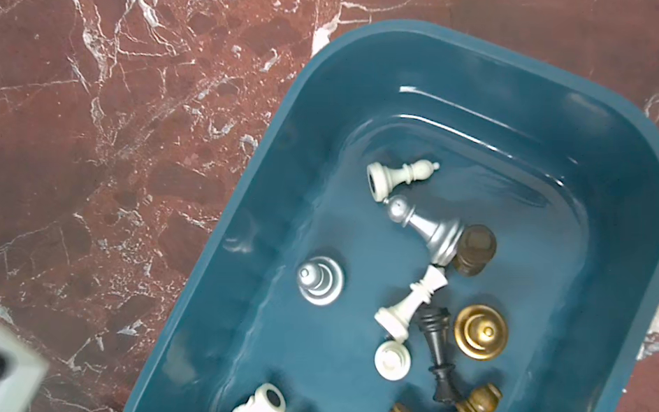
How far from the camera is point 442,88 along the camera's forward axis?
0.241 m

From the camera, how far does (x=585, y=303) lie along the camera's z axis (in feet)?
0.719

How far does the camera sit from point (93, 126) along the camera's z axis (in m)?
0.318

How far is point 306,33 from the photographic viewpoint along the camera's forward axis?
30.0 cm

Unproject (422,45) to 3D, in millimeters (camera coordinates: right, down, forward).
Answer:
(41, -67, 217)

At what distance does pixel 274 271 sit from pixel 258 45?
13.8cm

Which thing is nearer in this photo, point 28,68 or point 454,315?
point 454,315

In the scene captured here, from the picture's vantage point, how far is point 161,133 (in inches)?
12.05

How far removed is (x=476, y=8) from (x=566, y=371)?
0.622ft

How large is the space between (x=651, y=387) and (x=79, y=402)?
309 millimetres

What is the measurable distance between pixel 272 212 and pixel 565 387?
151mm

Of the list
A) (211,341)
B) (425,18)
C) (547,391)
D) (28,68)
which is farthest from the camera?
(28,68)

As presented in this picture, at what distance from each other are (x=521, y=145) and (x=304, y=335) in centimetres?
14.6

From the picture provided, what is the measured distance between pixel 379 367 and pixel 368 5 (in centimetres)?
20.0

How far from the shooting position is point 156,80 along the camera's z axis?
12.43 inches

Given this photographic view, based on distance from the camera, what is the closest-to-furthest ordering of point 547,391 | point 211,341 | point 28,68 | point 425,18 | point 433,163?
point 547,391, point 211,341, point 433,163, point 425,18, point 28,68

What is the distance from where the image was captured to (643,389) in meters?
0.221

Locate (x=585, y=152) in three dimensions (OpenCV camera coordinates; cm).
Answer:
(11.4, -2.2, 21.6)

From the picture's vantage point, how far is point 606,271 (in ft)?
0.709

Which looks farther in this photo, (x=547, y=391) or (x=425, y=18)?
(x=425, y=18)

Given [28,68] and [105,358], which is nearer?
[105,358]

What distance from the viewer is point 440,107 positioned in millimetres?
254

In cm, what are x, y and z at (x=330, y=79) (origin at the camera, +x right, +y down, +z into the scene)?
(0.0, -5.6, 22.8)
